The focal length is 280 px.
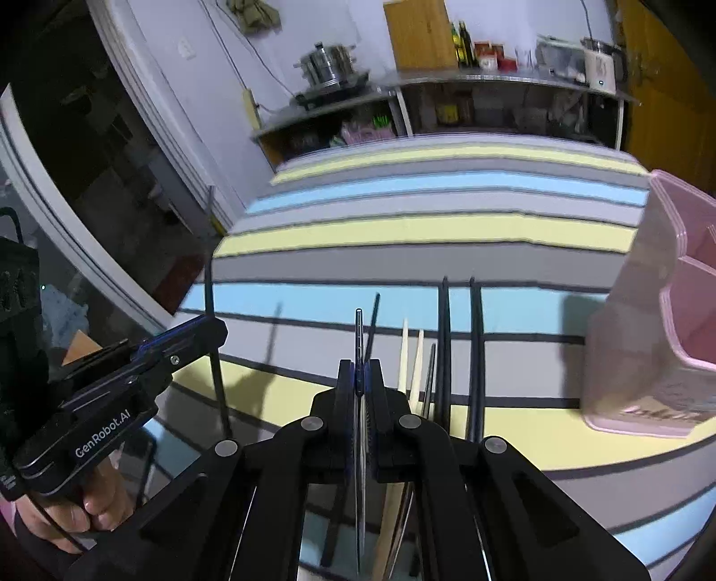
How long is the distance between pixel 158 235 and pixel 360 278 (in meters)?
3.490

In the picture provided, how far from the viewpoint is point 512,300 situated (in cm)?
20.2

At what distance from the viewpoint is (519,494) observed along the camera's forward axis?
1.92 inches

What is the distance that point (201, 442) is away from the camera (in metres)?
0.211

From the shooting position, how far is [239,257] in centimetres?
36.9

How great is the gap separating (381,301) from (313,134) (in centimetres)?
128.7

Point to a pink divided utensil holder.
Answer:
[648,339]

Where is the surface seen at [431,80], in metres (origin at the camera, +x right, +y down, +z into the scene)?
(0.284, -0.830, 0.762)

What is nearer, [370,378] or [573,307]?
[370,378]

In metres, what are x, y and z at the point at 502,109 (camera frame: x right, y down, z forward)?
(0.721, -0.940, 0.966)

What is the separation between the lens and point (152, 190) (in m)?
1.865

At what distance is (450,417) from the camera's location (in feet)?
0.553

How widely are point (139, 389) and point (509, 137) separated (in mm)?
565

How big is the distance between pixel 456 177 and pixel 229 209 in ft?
3.701

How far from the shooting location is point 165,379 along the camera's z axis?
10.6 cm

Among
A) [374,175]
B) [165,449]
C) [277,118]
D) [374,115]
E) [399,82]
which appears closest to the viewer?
[165,449]

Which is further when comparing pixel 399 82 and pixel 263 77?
pixel 263 77

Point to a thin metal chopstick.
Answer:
[359,330]

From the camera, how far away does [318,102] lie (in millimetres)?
971
